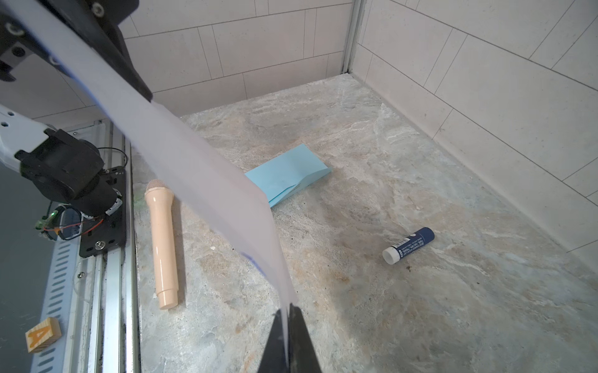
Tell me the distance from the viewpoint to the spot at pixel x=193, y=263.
I'd say 35.7 centimetres.

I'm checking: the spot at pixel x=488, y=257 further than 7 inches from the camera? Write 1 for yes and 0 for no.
1

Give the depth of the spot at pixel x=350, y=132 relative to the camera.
Roughly 58.4 centimetres from the viewpoint.

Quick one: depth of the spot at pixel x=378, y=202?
About 45.1 centimetres from the camera.

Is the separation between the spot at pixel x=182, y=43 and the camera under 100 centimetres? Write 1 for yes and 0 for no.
1

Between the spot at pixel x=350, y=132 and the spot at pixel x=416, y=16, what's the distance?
approx 29.6 centimetres

